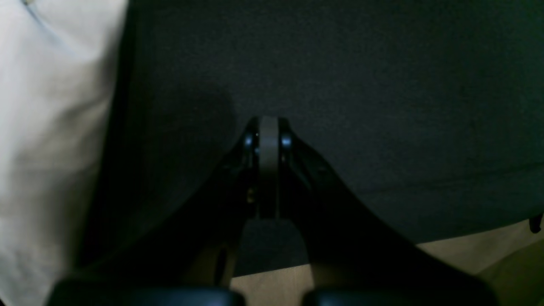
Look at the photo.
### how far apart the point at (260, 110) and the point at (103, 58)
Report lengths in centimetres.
10.1

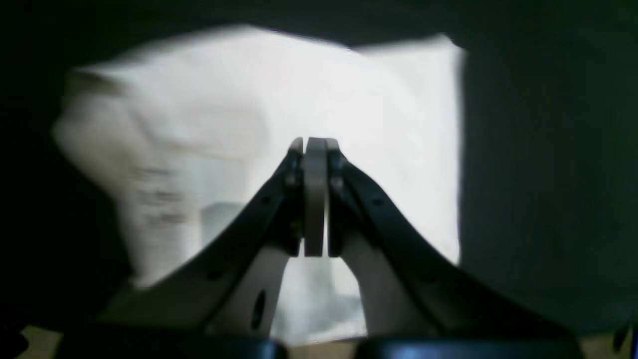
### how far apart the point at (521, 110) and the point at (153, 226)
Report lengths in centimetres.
29.8

